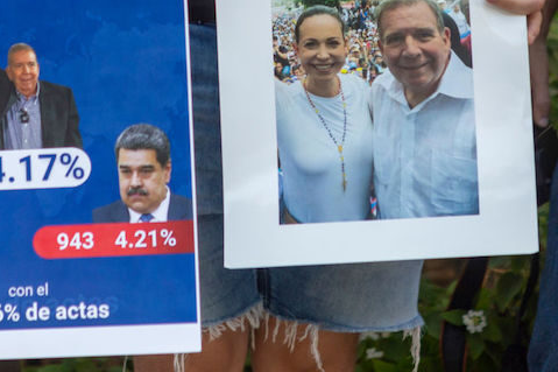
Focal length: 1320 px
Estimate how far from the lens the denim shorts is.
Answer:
125 centimetres
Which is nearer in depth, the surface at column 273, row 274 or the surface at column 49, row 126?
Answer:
The surface at column 49, row 126
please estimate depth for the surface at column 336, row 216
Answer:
111 centimetres
